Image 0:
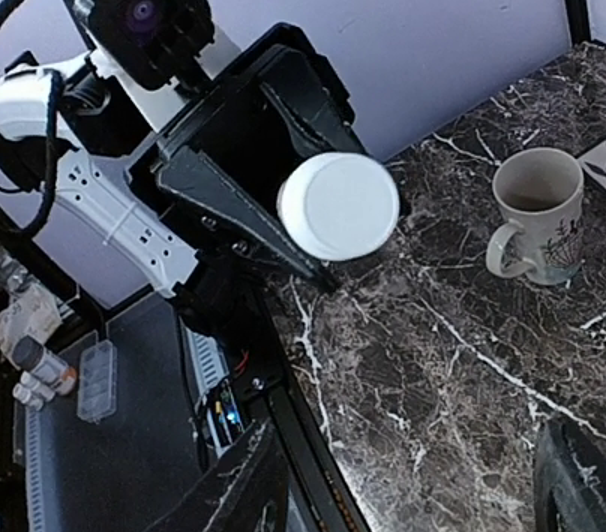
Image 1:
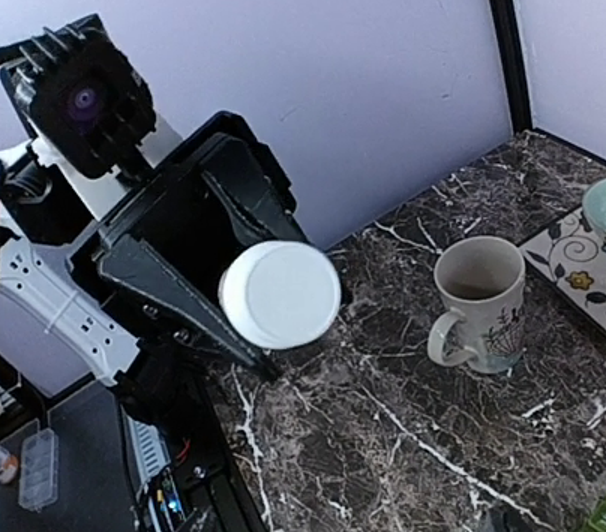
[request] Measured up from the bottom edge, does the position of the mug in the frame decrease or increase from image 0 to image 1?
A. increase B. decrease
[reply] B.
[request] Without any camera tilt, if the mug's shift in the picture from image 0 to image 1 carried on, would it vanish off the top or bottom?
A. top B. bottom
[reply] B.
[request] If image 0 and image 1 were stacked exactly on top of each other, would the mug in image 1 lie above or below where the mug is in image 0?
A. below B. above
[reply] A.
